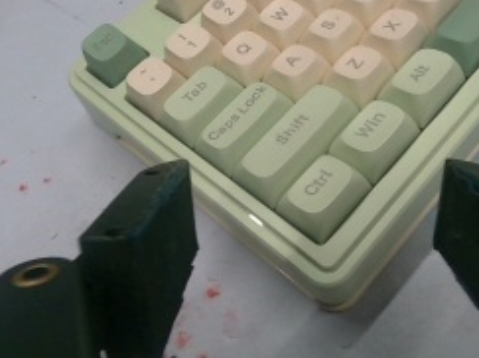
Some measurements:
Operator: In this photo, would you say the keyboard at <316, 87> is down or up from the Ctrl key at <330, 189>? Return JSON.
Robot: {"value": "up"}
Operator: answer left or right: which way must the keyboard at <316, 87> move to be horizontally centred in the image? Return JSON.
Robot: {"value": "left"}
Operator: Is the width of the Ctrl key smaller than 5.4 centimetres? Return JSON.
Robot: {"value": true}
Operator: Which way should someone move the Ctrl key so it appears centred left-to-right in the photo, with the camera unchanged? Return JSON.
Robot: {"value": "left"}
